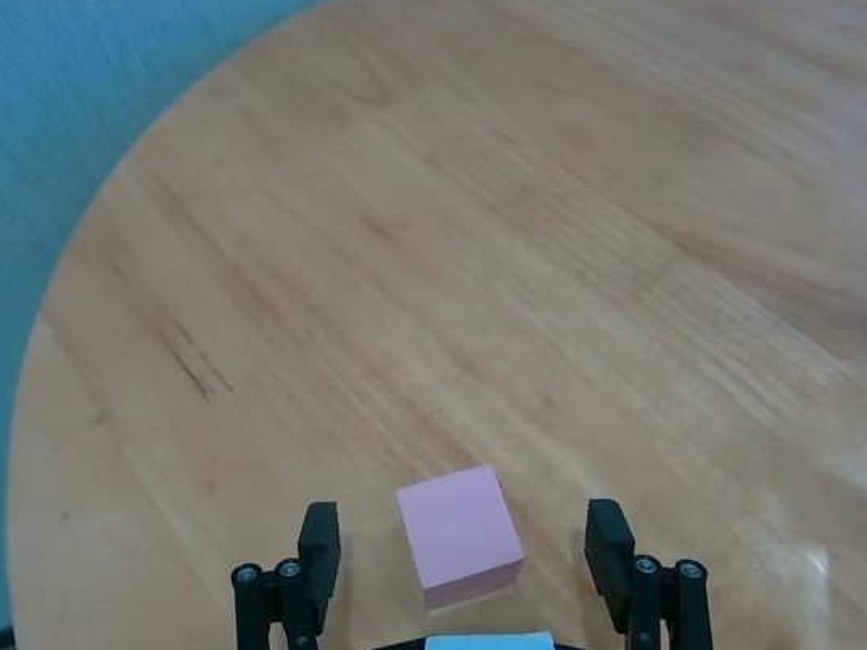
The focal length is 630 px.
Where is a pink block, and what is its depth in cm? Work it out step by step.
Pixel: (462, 533)
Edges: (445, 474), (479, 595)
Size in pixels = √((479 - 445)² + (595 - 474)²) = 126 px
Real size ≈ 3.7 cm
Depth = focal length · real size / size in pixels = 630 · 3.7 / 126 = 18.5 cm
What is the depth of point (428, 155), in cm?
30.8
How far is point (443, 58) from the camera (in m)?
0.351
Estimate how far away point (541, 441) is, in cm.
22.3
